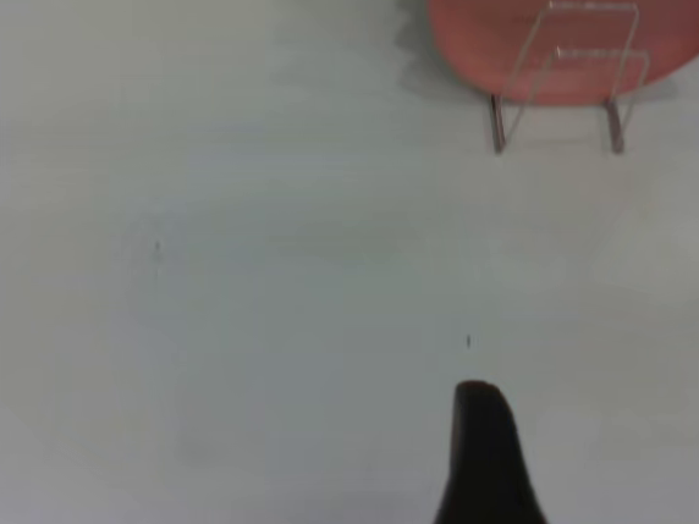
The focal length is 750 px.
**Question:** How far off is the rack at pixel (565, 83) from whoever took this picture, in metres?
**Answer:** 0.530 m.

**Question:** Is the point at (607, 257) out past 0.25 m from the camera? Yes or no?
**Answer:** Yes.

**Question:** In this picture, how far from the camera is the point at (196, 433), in metres?
**Answer:** 0.465 m.

**Question:** What is the depth separation between the point at (550, 277) and the point at (92, 48), the farther of the two, in metres?
**Answer:** 0.075 m.

